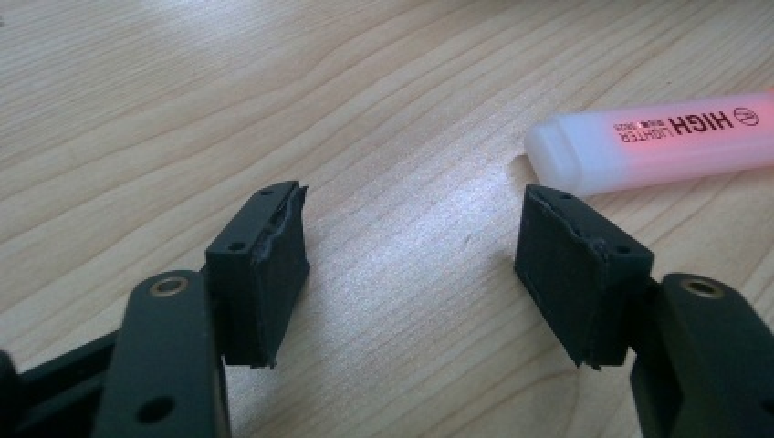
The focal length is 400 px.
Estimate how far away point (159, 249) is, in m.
0.108
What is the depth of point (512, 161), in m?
0.125
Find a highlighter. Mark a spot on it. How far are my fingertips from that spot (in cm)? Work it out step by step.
Where the fingertips would meet: pixel (422, 226), depth ~ 11.2 cm
Highlighter: pixel (616, 150), depth ~ 11.0 cm
Ahead = object depth - fingertip depth = 11.0 - 11.2 = -0.2 cm
Right of the fingertips ~ 5.4 cm
Down from the fingertips ~ -2.1 cm
Distance = sqrt(ahead**2 + right**2 + down**2) = sqrt((-0.2)**2 + 5.4**2 + (-2.1)**2) = 5.8 cm
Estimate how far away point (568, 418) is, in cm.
9.2
